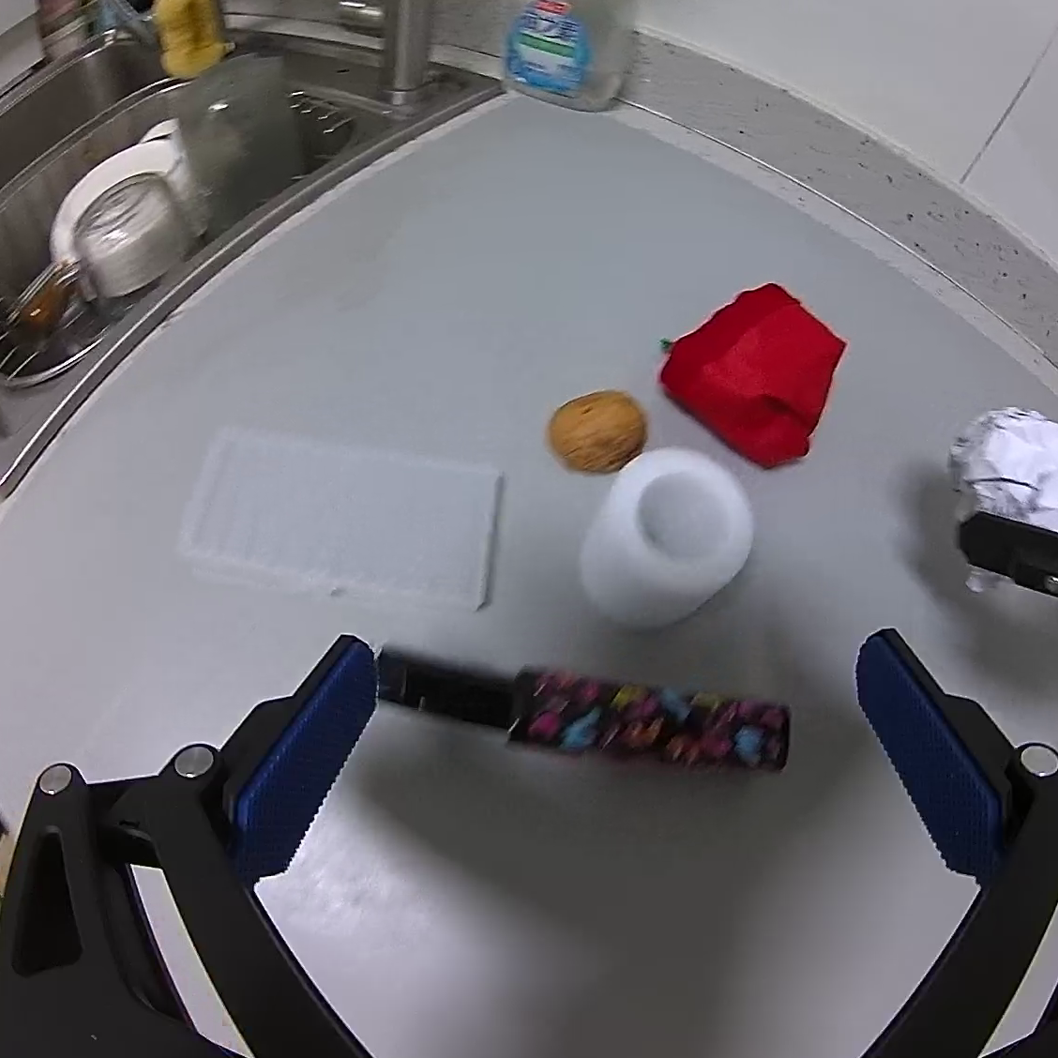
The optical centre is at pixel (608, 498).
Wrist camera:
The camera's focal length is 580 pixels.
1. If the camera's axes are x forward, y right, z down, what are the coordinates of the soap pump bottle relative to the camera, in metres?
(0.291, -0.028, -0.281)
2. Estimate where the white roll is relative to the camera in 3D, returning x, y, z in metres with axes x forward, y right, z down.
(0.159, 0.017, 0.015)
